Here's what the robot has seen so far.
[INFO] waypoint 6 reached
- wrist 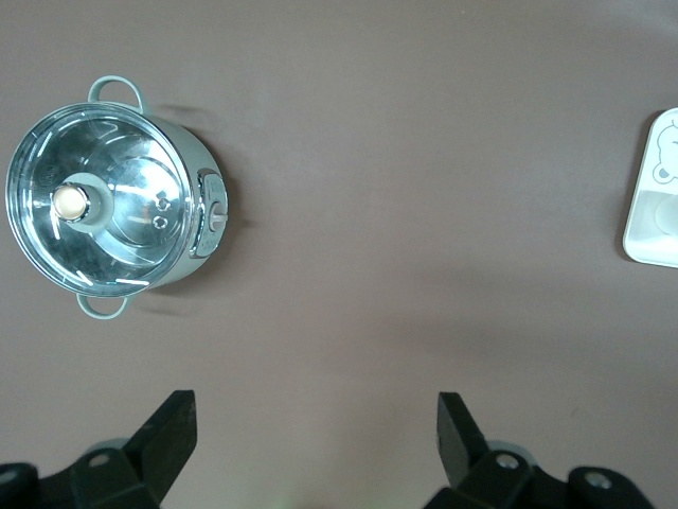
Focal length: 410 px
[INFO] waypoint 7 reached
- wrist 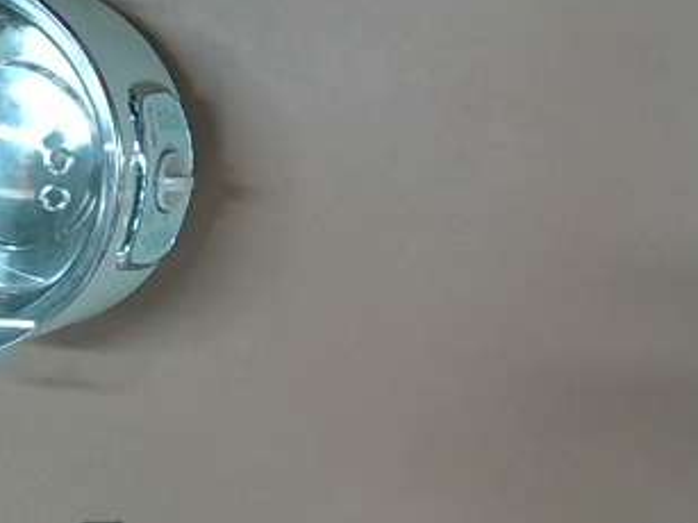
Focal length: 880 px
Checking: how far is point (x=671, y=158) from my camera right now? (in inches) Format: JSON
{"result_in": 24.1}
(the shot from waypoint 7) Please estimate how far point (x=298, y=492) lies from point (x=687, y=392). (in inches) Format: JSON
{"result_in": 12.0}
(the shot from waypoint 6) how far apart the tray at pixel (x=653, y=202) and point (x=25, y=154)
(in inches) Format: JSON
{"result_in": 33.6}
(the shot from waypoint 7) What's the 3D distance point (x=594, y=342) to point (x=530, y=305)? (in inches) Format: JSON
{"result_in": 2.1}
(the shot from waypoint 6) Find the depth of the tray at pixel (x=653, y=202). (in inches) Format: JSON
{"result_in": 23.3}
